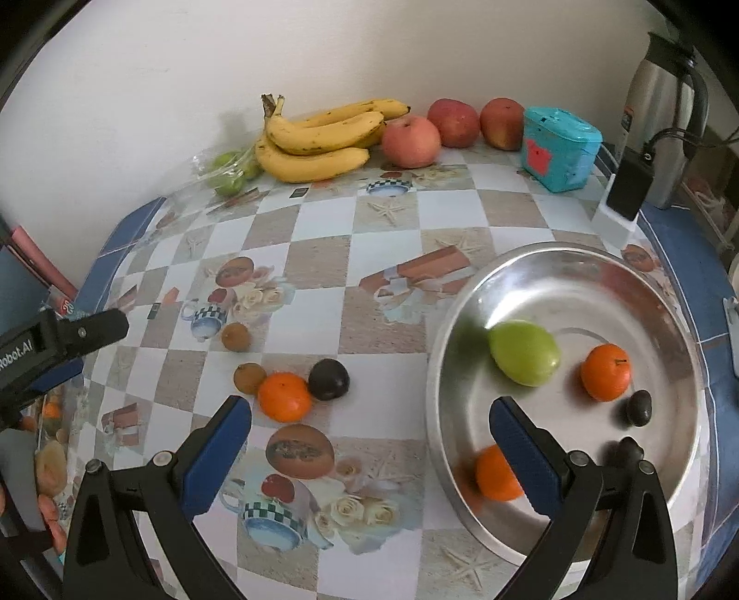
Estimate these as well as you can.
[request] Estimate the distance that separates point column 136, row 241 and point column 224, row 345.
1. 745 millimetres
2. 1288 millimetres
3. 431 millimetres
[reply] 3
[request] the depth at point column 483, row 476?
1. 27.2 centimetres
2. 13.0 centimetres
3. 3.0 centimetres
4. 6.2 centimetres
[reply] 2
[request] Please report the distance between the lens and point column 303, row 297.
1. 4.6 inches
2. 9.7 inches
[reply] 2
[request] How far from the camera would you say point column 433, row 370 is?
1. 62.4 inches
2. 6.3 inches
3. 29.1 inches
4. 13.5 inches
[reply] 2
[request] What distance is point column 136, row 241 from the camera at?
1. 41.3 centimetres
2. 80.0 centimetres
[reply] 1
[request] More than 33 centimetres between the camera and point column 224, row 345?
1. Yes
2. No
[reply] 2
